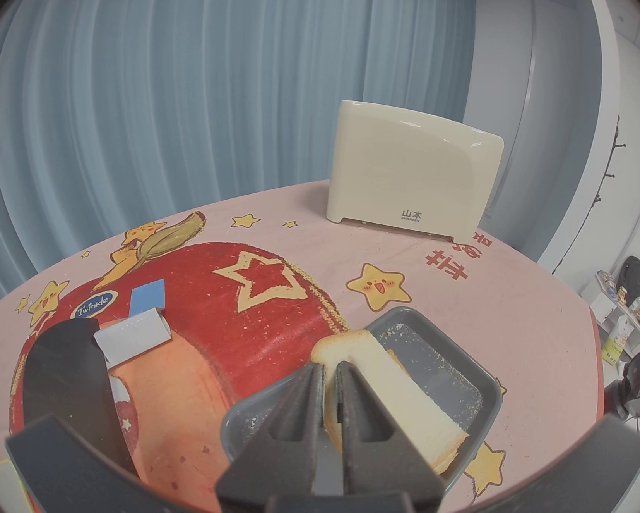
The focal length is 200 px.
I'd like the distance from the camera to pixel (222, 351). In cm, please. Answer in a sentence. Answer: The estimated depth of pixel (222, 351) from the camera is 12.6 centimetres.
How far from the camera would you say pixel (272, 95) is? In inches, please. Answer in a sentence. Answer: Seen from the camera, pixel (272, 95) lies at a depth of 26.8 inches.
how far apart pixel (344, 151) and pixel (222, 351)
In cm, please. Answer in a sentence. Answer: The distance from pixel (344, 151) to pixel (222, 351) is 23.8 centimetres.
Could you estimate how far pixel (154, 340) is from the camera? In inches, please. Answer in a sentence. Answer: The distance between the lens and pixel (154, 340) is 4.5 inches.
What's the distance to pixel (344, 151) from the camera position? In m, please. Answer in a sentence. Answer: The depth of pixel (344, 151) is 0.225 metres.
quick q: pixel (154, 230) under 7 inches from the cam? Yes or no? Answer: No.
